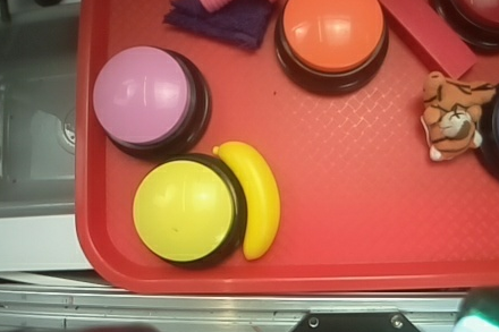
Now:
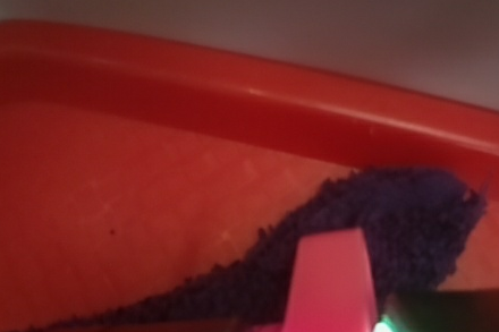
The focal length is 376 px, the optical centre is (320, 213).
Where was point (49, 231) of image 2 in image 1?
out of view
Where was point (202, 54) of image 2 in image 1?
out of view
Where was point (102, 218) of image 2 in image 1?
out of view
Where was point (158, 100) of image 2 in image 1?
out of view
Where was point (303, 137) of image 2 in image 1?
out of view
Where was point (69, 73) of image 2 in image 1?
out of view
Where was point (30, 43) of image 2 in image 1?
out of view
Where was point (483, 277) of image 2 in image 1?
out of view
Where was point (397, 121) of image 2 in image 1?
out of view
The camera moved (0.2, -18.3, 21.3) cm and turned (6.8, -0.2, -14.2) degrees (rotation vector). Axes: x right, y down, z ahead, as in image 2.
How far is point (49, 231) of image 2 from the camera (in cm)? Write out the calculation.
Same point in image 1: out of view, so can't triangulate
Estimated depth ≈ 10.6 cm
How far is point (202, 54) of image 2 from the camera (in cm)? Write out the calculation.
Same point in image 1: out of view, so can't triangulate
Estimated depth ≈ 10.7 cm
